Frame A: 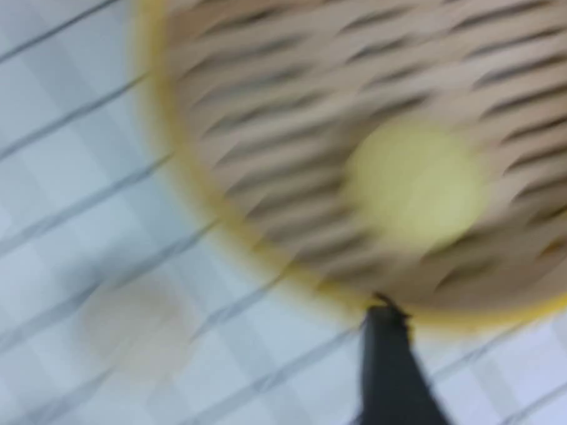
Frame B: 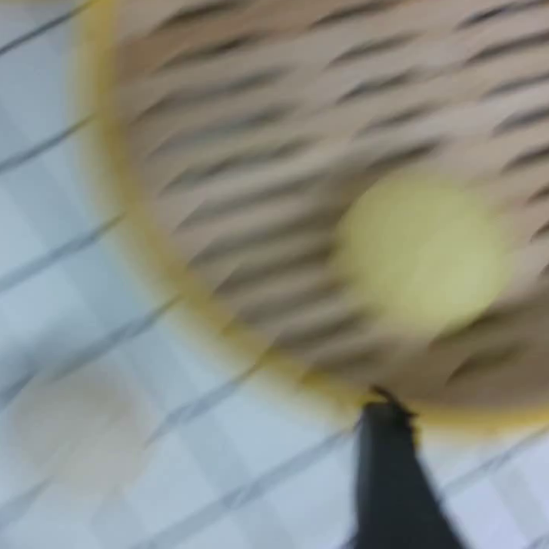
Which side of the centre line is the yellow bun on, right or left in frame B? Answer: Right.
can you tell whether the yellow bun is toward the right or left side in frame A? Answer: Right.
